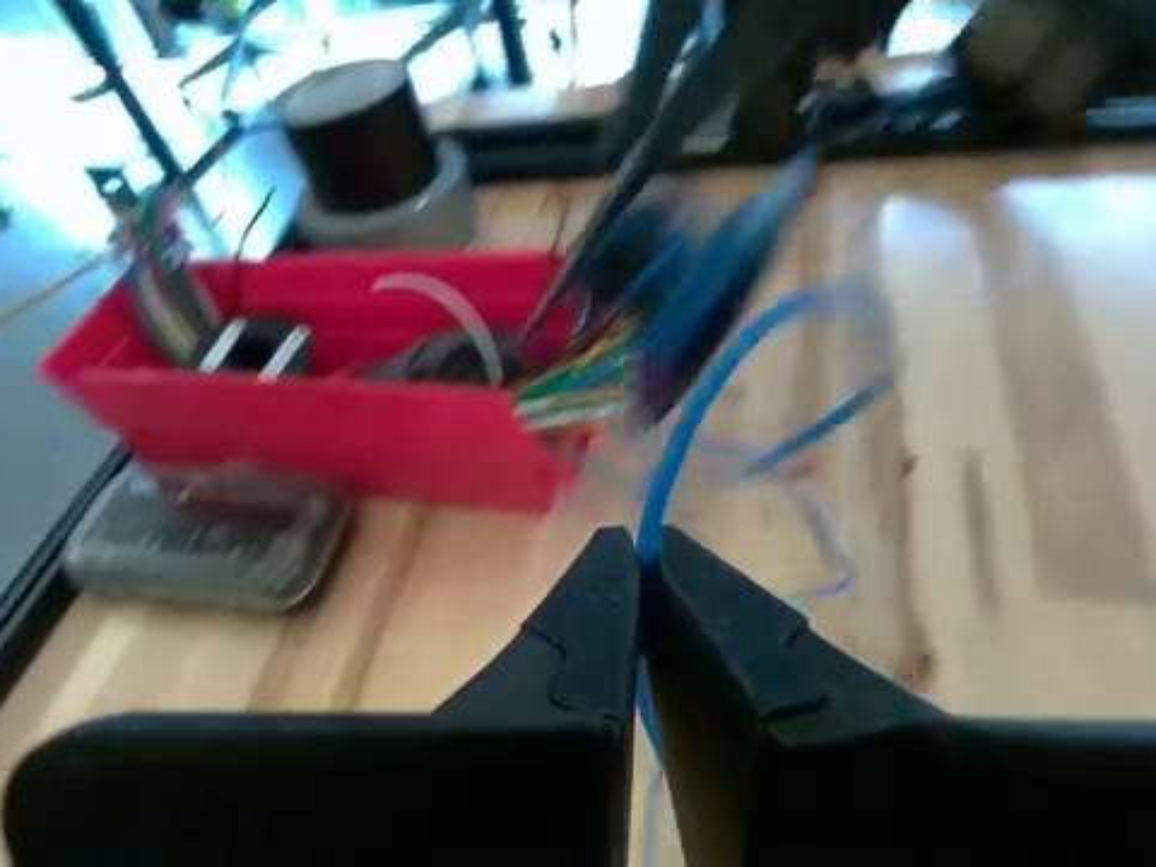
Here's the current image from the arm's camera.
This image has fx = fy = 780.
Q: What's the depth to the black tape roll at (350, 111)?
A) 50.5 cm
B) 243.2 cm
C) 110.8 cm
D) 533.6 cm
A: A) 50.5 cm
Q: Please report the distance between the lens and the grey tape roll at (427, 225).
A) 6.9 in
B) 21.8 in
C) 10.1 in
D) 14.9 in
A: B) 21.8 in
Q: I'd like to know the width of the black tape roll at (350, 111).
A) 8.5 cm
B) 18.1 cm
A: A) 8.5 cm
